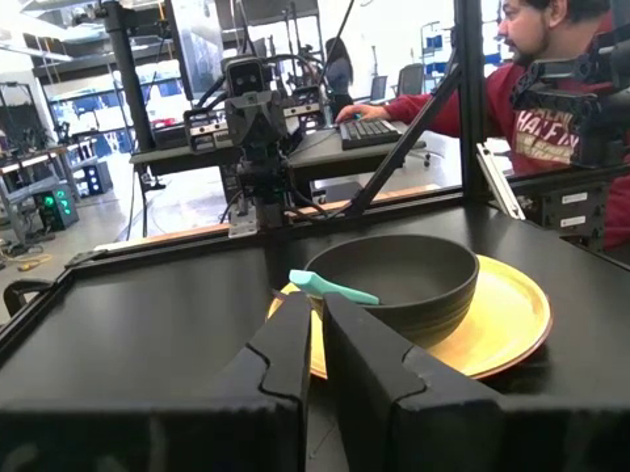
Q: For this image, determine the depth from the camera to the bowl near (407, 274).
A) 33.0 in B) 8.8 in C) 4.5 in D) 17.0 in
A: D
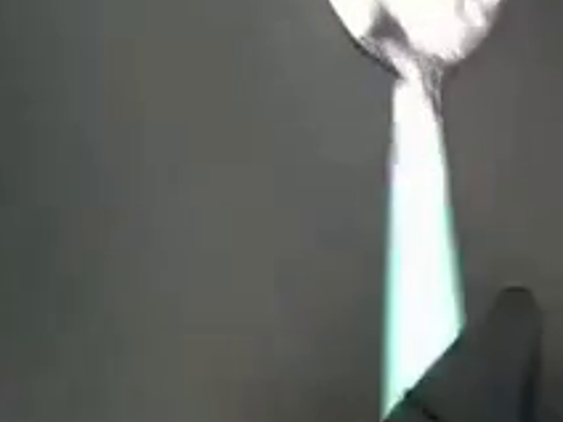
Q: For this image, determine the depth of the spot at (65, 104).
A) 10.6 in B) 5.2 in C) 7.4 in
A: C
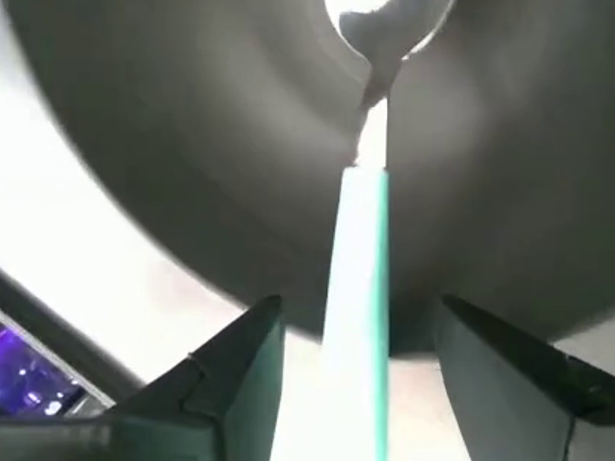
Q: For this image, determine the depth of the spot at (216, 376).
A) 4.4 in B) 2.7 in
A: B
